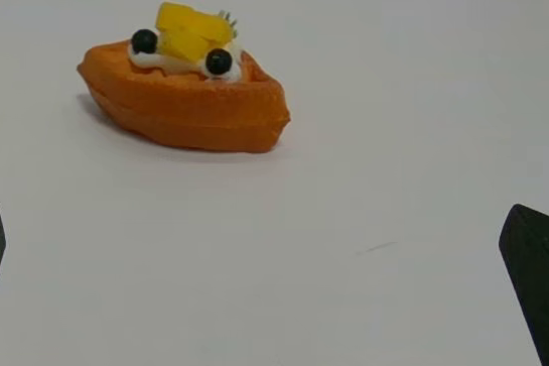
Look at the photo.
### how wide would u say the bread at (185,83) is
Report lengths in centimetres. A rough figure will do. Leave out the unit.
7

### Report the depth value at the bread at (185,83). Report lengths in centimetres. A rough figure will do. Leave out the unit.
29

